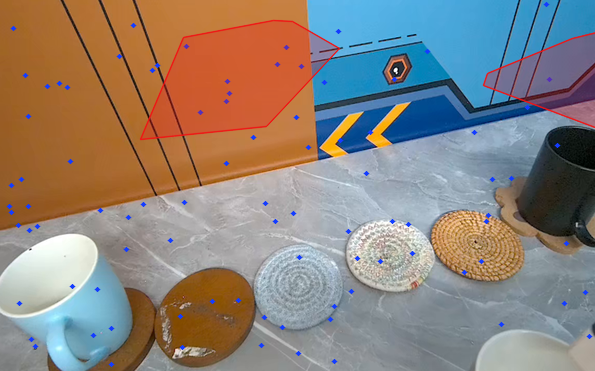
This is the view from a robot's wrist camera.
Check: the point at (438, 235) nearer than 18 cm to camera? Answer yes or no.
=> no
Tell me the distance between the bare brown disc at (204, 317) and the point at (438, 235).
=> about 29.6 cm
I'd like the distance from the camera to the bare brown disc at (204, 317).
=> about 38.1 cm
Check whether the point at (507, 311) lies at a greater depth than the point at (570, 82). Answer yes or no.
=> no
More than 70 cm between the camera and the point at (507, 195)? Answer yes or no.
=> no
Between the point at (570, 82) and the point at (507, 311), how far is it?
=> about 49.7 cm
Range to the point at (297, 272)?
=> about 41.5 cm
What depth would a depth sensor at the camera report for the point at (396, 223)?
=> about 45.5 cm
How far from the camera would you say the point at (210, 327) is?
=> about 37.1 cm
